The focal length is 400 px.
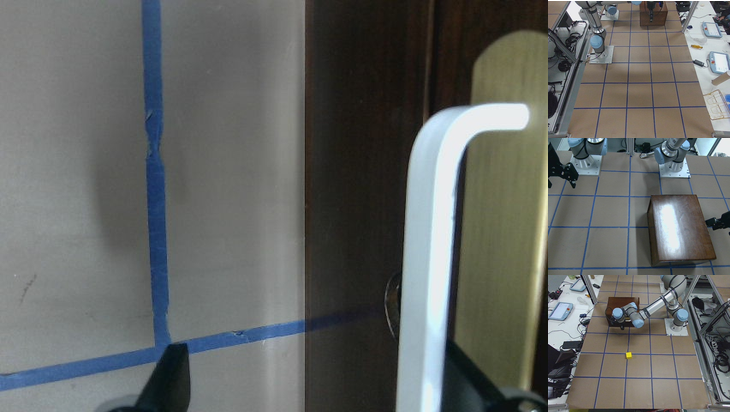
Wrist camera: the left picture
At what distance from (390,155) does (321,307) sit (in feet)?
0.395

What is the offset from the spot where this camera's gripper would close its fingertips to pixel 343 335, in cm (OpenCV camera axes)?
(2.7, 1.7, 7.0)

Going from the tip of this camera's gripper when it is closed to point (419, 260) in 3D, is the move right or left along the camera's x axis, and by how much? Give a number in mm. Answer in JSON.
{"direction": "right", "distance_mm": 35}

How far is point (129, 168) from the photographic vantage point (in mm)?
227

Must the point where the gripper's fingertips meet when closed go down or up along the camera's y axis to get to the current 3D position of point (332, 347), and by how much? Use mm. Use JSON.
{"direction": "down", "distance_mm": 29}

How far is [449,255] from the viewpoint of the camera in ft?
0.425

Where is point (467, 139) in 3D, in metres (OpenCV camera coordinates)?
(0.057, -0.020, 0.119)

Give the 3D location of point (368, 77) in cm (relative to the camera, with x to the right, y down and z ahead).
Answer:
(4.3, -6.0, 18.7)

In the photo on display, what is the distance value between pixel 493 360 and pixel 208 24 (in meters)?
0.217

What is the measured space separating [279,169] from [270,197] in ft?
0.064

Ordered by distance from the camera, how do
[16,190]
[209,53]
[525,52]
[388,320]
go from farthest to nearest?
1. [209,53]
2. [16,190]
3. [388,320]
4. [525,52]

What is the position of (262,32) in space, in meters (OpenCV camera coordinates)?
(-0.009, -0.105, 0.243)

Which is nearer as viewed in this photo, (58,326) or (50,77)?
(50,77)

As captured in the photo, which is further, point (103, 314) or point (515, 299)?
point (103, 314)

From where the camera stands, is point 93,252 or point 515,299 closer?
point 515,299

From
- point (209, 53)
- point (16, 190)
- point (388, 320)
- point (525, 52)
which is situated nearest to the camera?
point (525, 52)

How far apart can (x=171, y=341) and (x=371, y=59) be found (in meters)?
0.202

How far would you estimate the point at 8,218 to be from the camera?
0.209 meters

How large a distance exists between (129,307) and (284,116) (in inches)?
6.01

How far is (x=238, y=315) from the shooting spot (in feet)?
0.875

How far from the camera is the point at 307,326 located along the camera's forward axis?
28.0cm

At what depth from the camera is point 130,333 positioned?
242 millimetres

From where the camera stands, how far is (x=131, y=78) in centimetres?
22.0

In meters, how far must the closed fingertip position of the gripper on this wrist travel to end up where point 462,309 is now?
0.061

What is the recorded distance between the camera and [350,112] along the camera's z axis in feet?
0.671

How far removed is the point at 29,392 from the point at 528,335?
25.2cm

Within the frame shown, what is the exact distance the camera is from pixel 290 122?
0.846 ft
